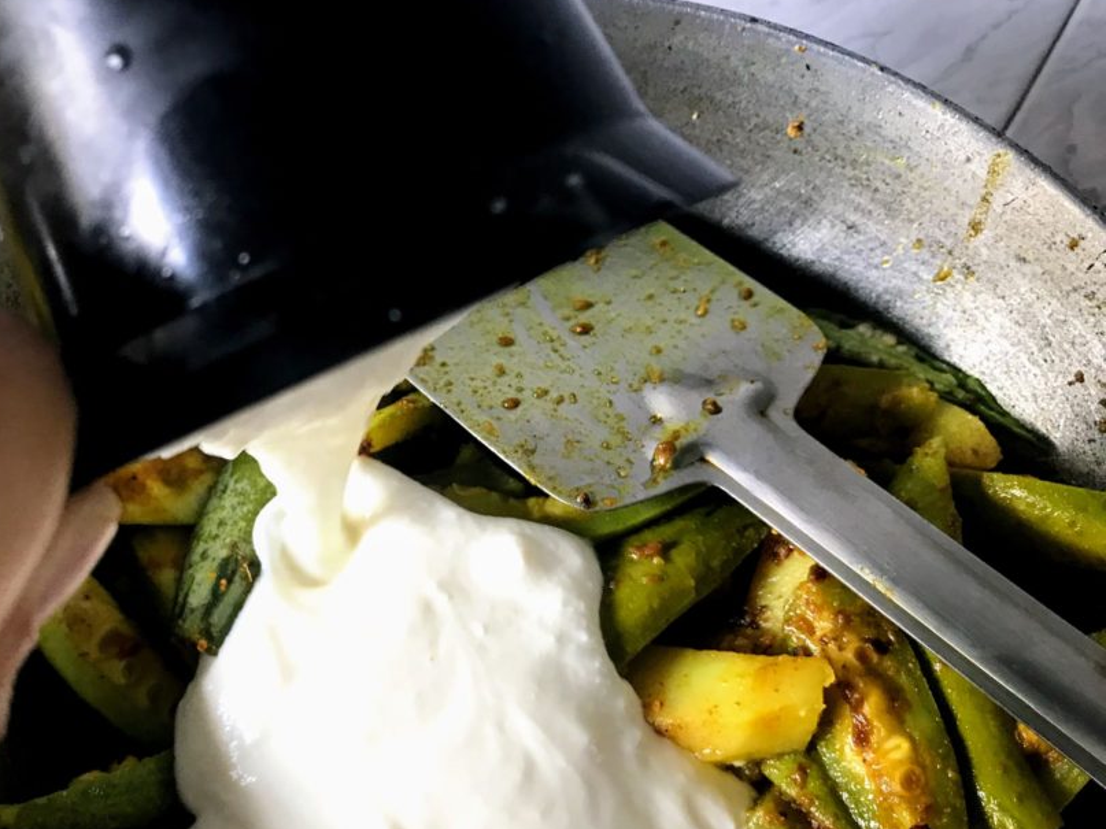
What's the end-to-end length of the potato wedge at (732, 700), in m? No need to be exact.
approx. 0.03m
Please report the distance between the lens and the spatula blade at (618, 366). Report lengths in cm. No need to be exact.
approx. 33cm
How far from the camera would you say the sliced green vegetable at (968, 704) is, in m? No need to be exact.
approx. 0.30m
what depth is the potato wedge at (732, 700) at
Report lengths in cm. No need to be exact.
approx. 30cm
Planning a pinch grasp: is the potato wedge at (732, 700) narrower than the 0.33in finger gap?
no
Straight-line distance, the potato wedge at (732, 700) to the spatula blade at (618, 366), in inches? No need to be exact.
approx. 3in
